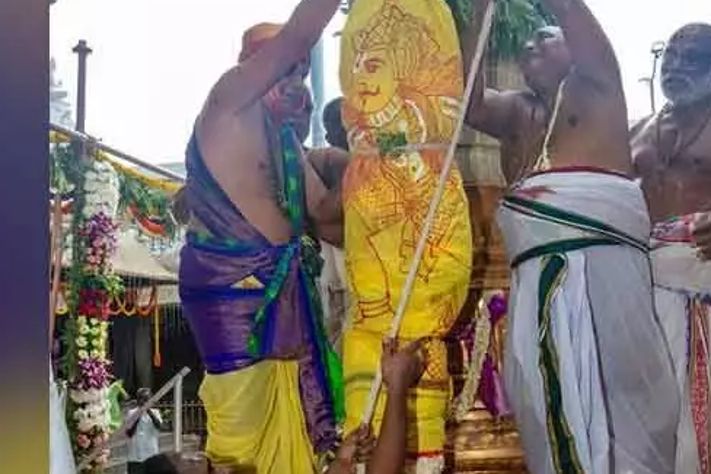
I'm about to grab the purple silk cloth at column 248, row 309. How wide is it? 0.40 m wide.
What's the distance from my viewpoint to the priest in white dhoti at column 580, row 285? Looks like 3.19 m.
